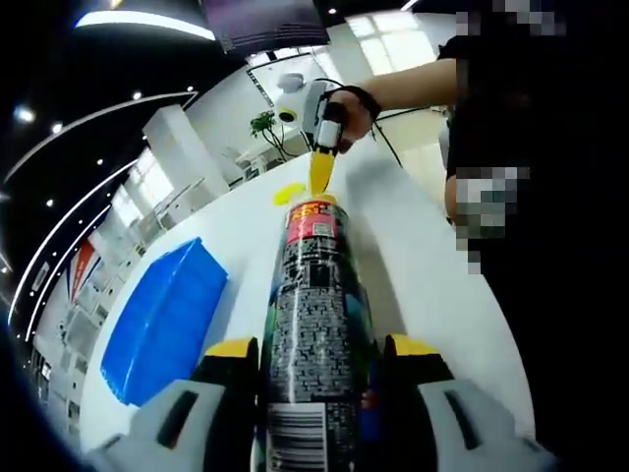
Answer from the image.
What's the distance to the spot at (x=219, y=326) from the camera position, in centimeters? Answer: It's 21.1 cm away.
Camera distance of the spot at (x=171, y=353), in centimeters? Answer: That's 14.9 cm.
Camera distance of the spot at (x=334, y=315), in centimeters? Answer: 9.5 cm.
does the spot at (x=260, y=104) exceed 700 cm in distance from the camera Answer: No.
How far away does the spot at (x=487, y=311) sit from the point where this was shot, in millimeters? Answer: About 107 mm from the camera.
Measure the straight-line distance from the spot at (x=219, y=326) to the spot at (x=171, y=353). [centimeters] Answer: 7.2 cm or so.
